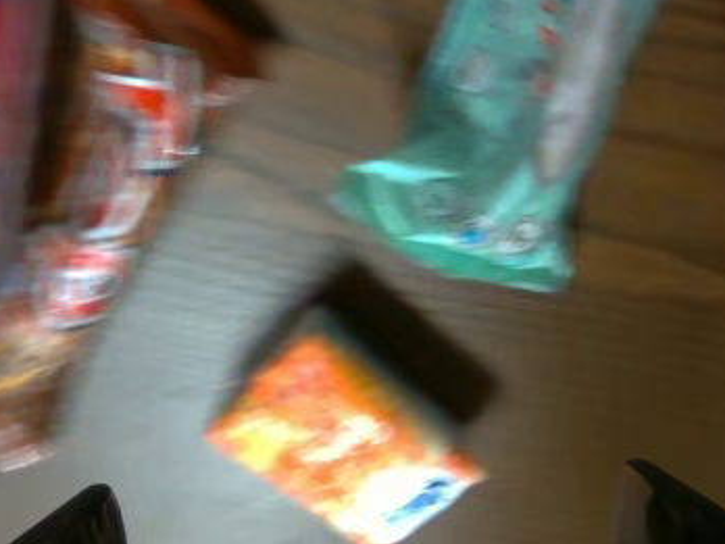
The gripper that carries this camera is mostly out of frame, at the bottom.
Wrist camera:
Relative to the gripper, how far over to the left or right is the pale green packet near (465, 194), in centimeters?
2.7 right
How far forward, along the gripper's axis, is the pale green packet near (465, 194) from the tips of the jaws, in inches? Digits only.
3.2
